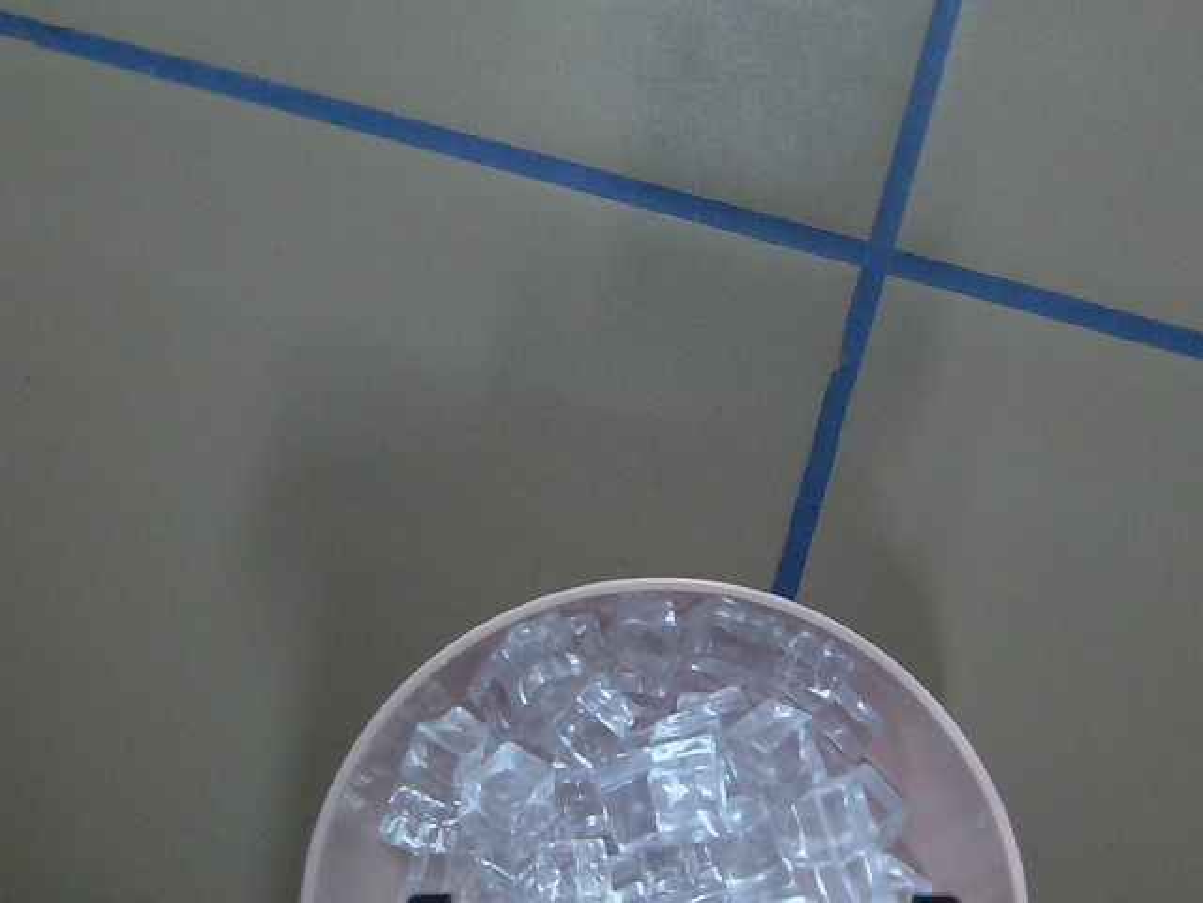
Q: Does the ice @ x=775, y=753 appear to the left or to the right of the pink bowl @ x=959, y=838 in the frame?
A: left
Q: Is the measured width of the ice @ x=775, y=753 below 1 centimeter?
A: No.
